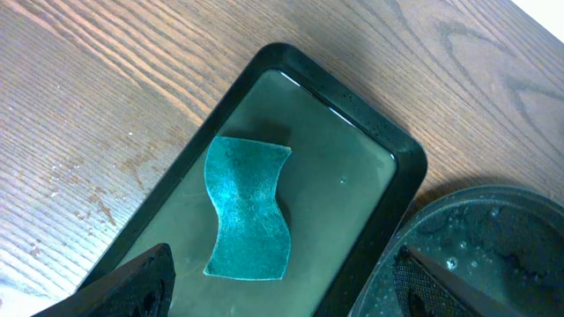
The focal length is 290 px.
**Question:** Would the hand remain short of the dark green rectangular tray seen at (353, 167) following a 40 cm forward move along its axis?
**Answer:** No

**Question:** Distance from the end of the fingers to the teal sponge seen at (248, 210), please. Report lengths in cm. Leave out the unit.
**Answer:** 14.3

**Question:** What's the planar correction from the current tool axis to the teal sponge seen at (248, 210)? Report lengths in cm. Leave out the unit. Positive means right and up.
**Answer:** -2.9, -6.9

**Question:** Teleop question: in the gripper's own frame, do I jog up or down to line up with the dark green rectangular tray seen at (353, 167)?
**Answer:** down

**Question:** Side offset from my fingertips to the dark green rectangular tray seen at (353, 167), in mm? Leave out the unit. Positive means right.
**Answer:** 70

